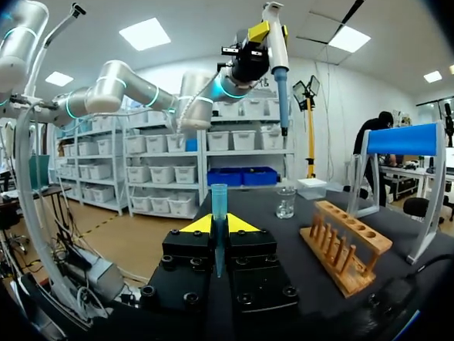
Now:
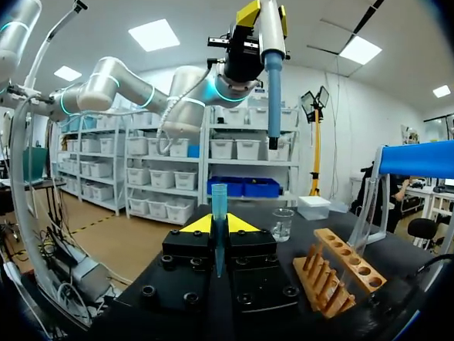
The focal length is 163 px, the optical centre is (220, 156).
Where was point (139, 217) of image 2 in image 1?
[142, 215]
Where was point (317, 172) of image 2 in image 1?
[312, 158]
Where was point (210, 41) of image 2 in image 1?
[223, 50]
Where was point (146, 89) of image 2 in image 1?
[150, 88]
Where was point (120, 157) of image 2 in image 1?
[119, 157]
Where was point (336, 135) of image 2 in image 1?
[329, 121]
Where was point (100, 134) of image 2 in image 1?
[96, 136]
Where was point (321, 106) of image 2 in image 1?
[312, 95]
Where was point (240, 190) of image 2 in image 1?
[239, 179]
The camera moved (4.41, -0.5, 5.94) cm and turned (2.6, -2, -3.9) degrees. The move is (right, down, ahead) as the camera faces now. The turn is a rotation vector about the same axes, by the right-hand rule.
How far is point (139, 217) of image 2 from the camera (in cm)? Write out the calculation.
Match in image 1: (142, 215)
Lens distortion: too large to triangulate
Estimated depth ≈ 211.3 cm
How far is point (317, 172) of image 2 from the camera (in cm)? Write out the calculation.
Match in image 1: (312, 158)
Lens distortion: too large to triangulate
Estimated depth ≈ 168.9 cm
